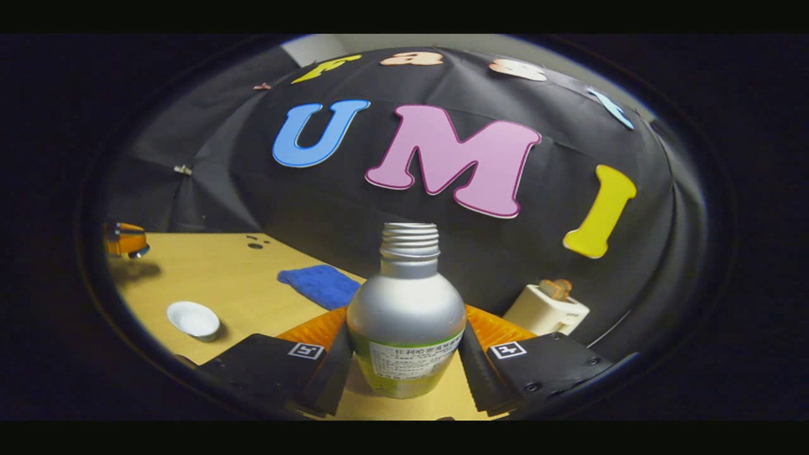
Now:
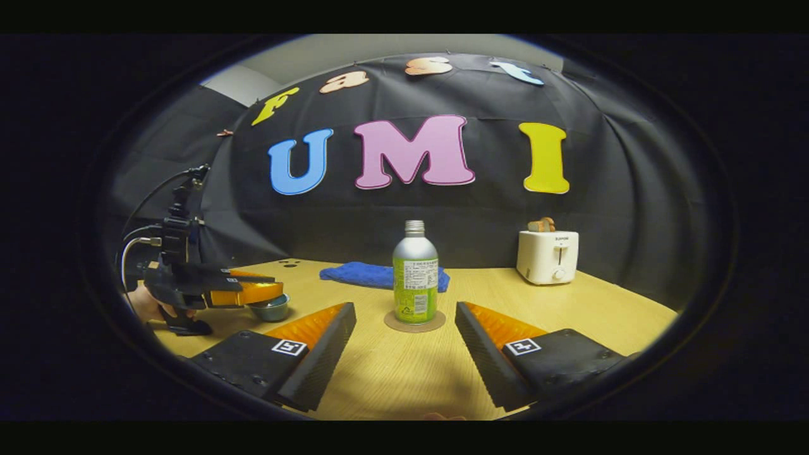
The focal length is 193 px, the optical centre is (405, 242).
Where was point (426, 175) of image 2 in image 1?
[459, 192]
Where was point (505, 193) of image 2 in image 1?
[539, 242]
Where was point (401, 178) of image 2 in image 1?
[426, 185]
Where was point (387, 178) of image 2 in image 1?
[408, 180]
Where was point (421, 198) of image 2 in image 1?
[439, 219]
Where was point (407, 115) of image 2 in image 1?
[471, 110]
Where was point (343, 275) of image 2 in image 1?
[304, 286]
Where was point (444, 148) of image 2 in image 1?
[499, 165]
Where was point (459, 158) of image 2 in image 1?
[511, 184]
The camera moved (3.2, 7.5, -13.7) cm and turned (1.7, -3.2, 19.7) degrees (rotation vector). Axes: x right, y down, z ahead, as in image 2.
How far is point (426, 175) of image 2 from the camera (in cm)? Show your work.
In image 1: (459, 192)
Lens distortion: too large to triangulate
Depth ≈ 53.1 cm
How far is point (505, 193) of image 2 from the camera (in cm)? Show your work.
In image 1: (539, 242)
Lens distortion: too large to triangulate
Depth ≈ 51.2 cm
